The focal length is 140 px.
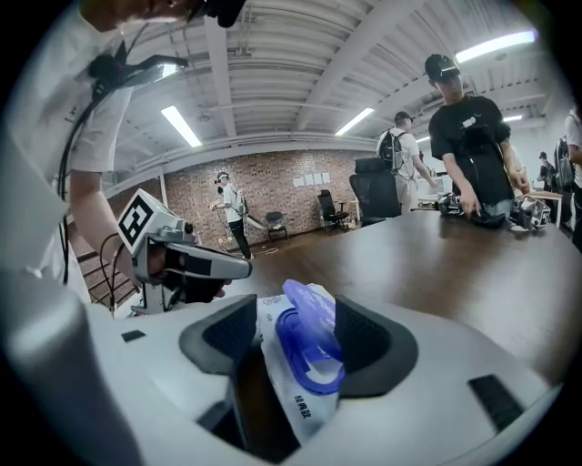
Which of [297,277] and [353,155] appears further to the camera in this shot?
[353,155]

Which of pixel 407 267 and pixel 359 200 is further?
pixel 359 200

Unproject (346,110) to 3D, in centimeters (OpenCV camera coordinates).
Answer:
(110.1, -238.7, 211.5)

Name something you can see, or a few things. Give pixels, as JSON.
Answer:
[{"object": "pack", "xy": [293, 390]}, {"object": "lid", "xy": [309, 332]}]

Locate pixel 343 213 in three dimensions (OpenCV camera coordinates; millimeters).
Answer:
(1309, -410, 3287)

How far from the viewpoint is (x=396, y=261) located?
25.9cm

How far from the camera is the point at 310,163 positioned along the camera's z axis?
3728 millimetres

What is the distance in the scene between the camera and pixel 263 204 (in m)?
3.528

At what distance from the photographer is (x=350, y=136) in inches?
130.94

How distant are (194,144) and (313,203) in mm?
3217

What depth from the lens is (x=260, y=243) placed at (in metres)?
3.621

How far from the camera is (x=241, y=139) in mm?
2809

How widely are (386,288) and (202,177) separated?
12.890ft

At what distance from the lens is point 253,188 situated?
340.1 centimetres

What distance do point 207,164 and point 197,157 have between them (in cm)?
31.9

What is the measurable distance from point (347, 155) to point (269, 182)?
2.786 metres

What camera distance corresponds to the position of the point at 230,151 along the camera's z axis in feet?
10.012

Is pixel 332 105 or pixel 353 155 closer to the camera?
pixel 332 105
